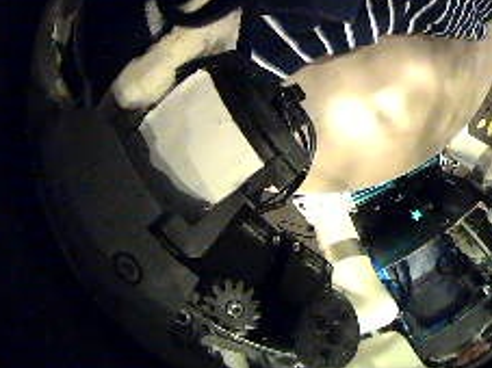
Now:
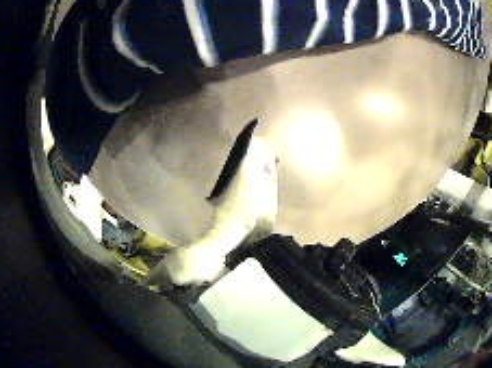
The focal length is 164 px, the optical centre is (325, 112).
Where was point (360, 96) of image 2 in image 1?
[350, 71]
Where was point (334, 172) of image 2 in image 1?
[338, 122]
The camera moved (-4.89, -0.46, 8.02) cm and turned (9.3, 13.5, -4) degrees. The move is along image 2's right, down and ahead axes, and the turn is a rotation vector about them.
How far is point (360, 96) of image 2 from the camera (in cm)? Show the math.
In image 1: (350, 71)
Lens distortion: small
Without the rotation = (350, 71) rotated by (-9.3, -13.5, 4) degrees = (313, 99)
Disparity in x = 313 − 360 = -47 px
Pixels from centre = 313 − 325 = -12 px
Depth = (focal length × move right − pixels from centre × move ahead) ÷ disparity = (164 × (-4.89) − (-12) × 8.02) ÷ (-47) = (-801.96 − (-96.24)) ÷ (-47) = -705.72 ÷ (-47) = 15.0 cm
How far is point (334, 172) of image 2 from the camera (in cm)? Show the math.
In image 1: (338, 122)
Lens distortion: small
Without the rotation = (338, 122) rotated by (-9.3, -13.5, 4) degrees = (297, 149)
Disparity in x = 297 − 334 = -37 px
Pixels from centre = 297 − 325 = -28 px
Depth = (focal length × move right − pixels from centre × move ahead) ÷ disparity = (164 × (-4.89) − (-28) × 8.02) ÷ (-37) = (-801.96 − (-224.56)) ÷ (-37) = -577.4 ÷ (-37) = 15.6 cm
